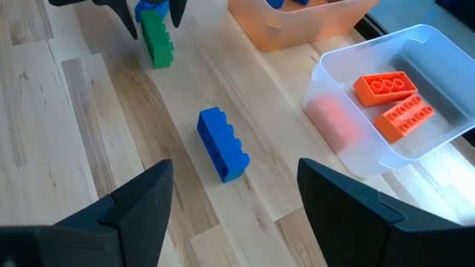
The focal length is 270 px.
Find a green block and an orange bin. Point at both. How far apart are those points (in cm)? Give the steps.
Green block: pixel (160, 47), depth: about 29.2 cm
Orange bin: pixel (279, 29), depth: about 31.8 cm
Gap across the image: about 13.7 cm
Depth gap = 31.8 - 29.2 = 2.6 cm
Straight-line distance = sqrt(gap across the image^2 + depth gap^2) = sqrt(13.7^2 + 2.6^2) = 13.9 cm
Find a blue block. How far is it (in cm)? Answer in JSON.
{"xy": [230, 160], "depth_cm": 23.4}
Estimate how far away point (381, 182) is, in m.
0.278
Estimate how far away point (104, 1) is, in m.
0.262
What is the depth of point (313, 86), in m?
0.282
